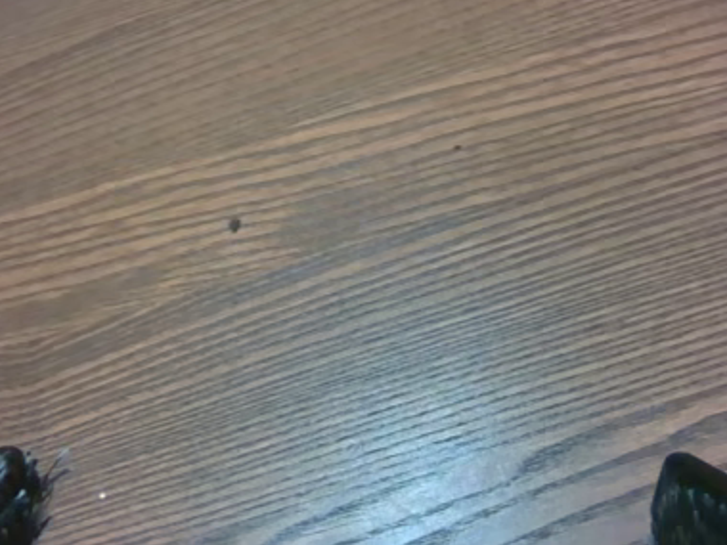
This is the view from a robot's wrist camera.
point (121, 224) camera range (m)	0.269
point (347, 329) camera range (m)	0.226
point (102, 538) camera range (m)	0.203
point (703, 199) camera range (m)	0.228
